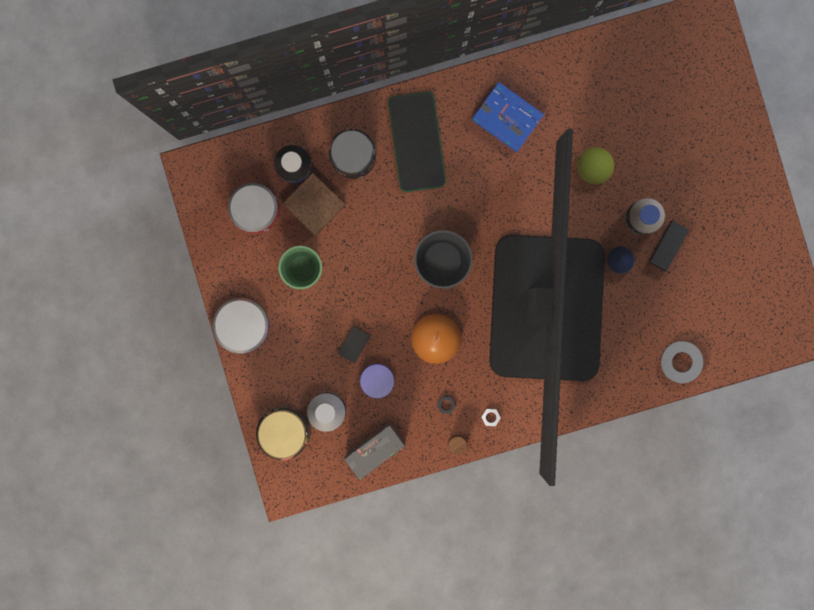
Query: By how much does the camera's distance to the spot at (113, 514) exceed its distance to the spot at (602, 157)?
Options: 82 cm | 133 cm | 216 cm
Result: 82 cm
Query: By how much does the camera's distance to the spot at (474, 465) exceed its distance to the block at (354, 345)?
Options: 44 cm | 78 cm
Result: 78 cm
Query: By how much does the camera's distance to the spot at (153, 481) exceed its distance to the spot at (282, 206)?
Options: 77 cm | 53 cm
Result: 77 cm
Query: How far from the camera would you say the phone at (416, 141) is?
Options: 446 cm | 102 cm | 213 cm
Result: 446 cm
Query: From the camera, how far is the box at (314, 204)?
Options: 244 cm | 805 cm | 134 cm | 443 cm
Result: 443 cm
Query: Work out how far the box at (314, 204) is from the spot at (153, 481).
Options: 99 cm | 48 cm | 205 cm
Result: 99 cm
